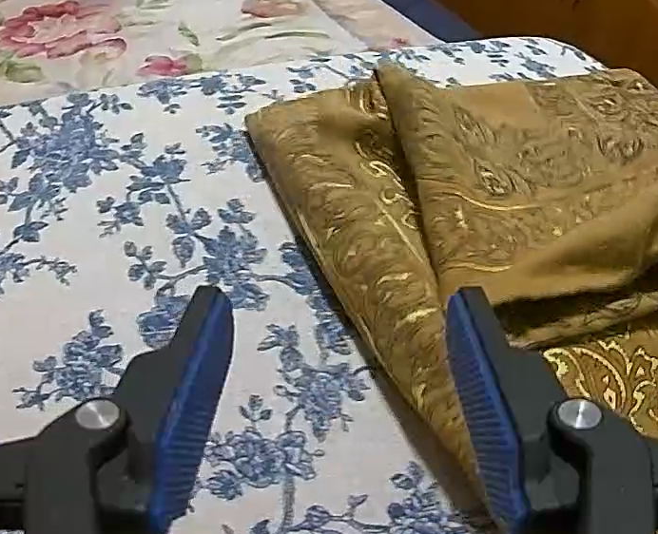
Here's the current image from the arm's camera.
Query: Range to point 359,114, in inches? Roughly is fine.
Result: 13 in
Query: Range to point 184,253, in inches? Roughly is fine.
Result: 11 in
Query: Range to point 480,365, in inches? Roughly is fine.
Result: 4 in
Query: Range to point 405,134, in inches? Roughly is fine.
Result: 12 in
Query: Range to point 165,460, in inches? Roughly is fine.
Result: 3 in
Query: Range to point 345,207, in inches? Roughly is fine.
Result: 11 in
